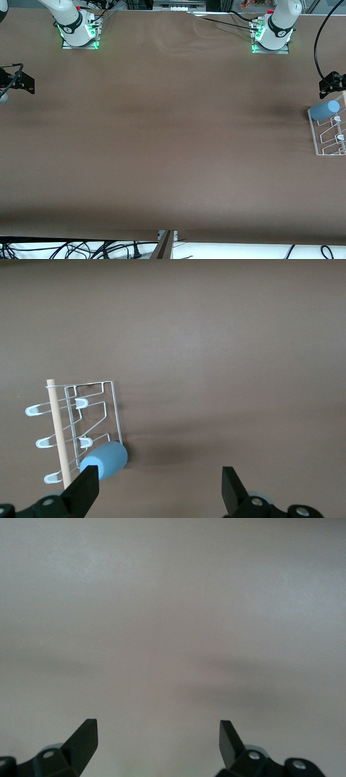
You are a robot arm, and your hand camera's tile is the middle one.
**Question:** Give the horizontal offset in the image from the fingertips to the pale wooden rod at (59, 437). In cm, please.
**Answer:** Left by 21.3 cm

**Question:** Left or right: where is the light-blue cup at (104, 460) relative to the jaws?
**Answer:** Left

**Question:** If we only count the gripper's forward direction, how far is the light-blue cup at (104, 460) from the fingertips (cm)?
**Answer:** Approx. 25.8 cm

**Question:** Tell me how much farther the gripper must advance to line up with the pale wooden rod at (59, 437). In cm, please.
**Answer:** Approx. 23.4 cm

